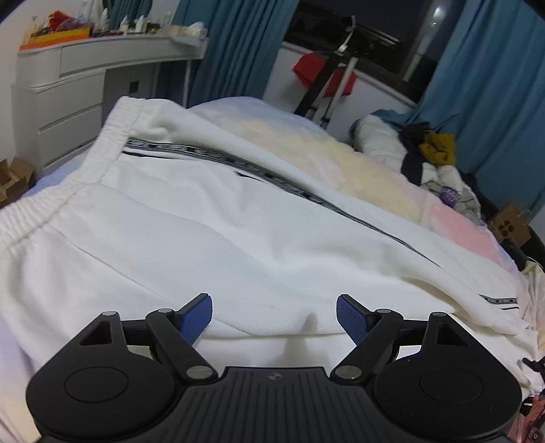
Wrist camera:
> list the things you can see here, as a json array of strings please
["white fabric with dark stripes", "pastel bedcover", "blue curtains", "white drawers", "window", "red item", "mustard-colored cloth", "cardboard box", "black gripper"]
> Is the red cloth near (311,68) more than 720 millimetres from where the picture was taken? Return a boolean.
True
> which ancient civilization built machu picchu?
the inca built machu picchu.
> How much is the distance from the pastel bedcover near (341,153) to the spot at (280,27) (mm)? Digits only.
1384
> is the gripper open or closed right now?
it's open, with a gap between the two black fingers.
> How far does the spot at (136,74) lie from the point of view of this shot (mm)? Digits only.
1449
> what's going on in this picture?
a black gripper is over a bed where a big piece of white fabric with dark stripes is spread out, with blue curtains and white drawers in the background.
